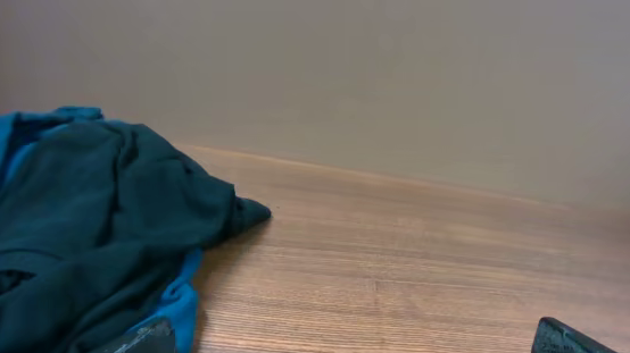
the blue garment at (22, 128) lateral displacement from the gripper axis:
Left 30 cm.
the blue garment at (22, 128) axial distance ahead of gripper:
25 cm.
